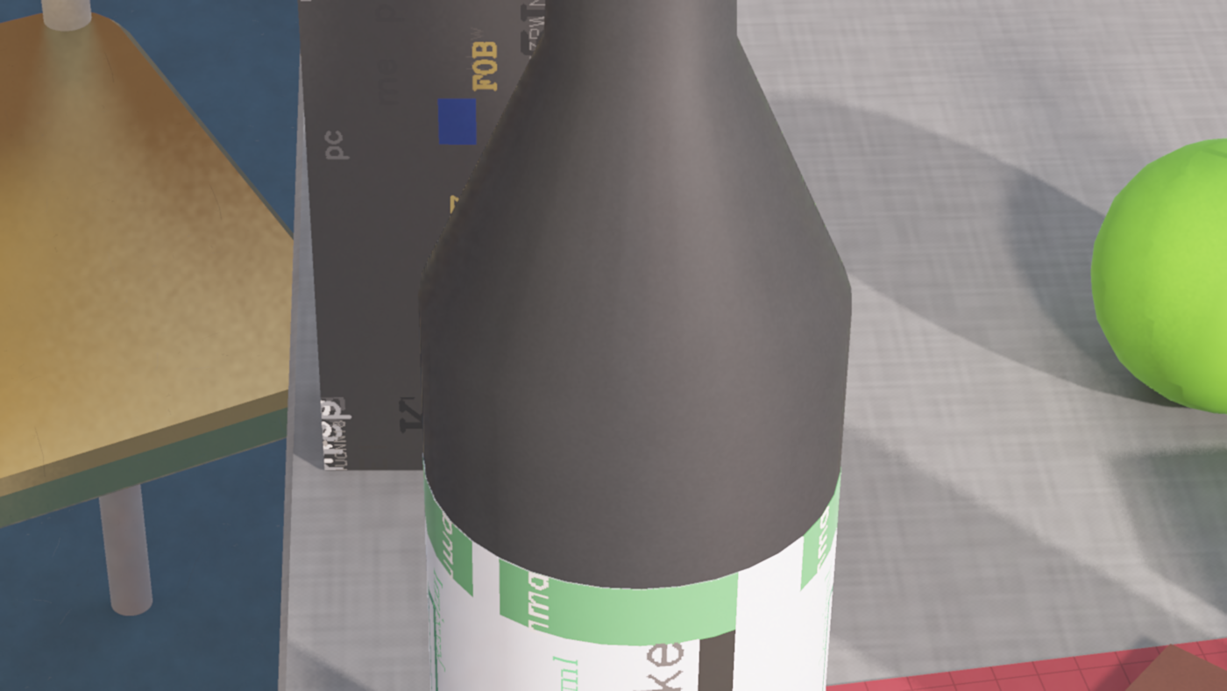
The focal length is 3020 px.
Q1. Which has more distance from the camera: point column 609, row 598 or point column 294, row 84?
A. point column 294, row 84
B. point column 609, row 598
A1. A

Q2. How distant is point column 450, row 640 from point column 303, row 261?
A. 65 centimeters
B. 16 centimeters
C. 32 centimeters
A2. C

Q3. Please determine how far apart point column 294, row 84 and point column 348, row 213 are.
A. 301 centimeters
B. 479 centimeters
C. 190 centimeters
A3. C

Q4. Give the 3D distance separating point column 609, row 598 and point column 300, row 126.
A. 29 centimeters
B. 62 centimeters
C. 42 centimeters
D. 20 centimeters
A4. C

